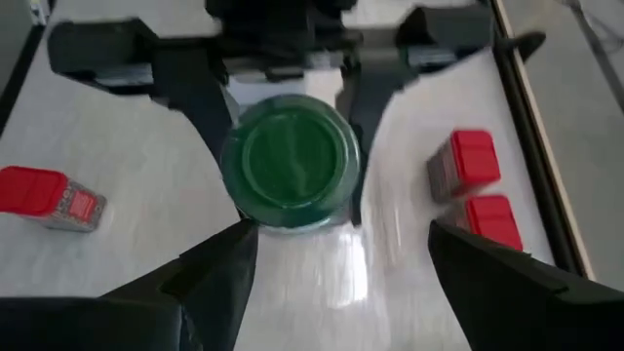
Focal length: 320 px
The left-right offset of the small dark green-labelled container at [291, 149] with respect to the end effector is 1.9 cm to the left.
The TCP, moving up or down in the tool frame to center on the small dark green-labelled container, needs to go 2.8 cm up.
The fingertips would draw level with the small dark green-labelled container after a forward move of 0.5 cm.
